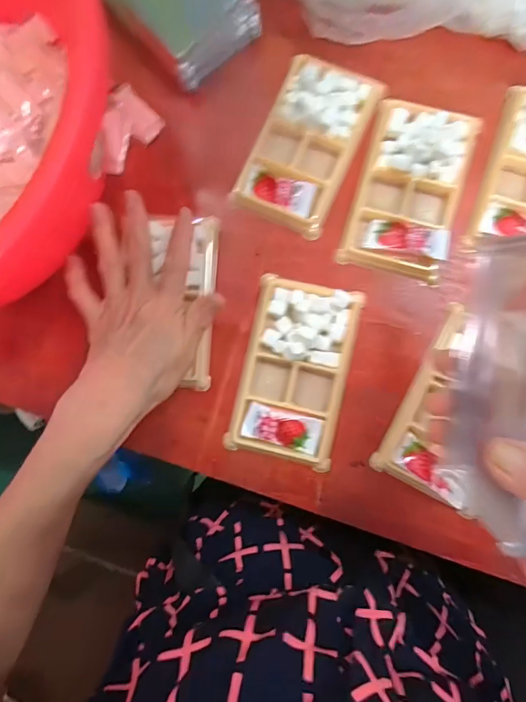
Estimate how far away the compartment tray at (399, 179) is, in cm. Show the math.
Edges: (431, 107), (386, 271)
True span: about 13.0 cm
Span in pixels = sqrt((431 - 386)^2 + (271 - 107)^2) = 170 px
Focal length: about 410 px
Distance = focal length * true span / span in pixels = 410 * 13.0 / 170 = 31.4 cm
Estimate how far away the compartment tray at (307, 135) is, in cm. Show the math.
Edges: (343, 68), (272, 221)
True span: about 13.3 cm
Span in pixels = sqrt((343 - 272)^2 + (221 - 68)^2) = 169 px
Distance = focal length * true span / span in pixels = 410 * 13.3 / 169 = 32.3 cm
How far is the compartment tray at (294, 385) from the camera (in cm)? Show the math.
Edges: (311, 283), (275, 456)
True span: about 13.3 cm
Span in pixels = sqrt((311 - 275)^2 + (456 - 283)^2) = 177 px
Distance = focal length * true span / span in pixels = 410 * 13.3 / 177 = 30.8 cm
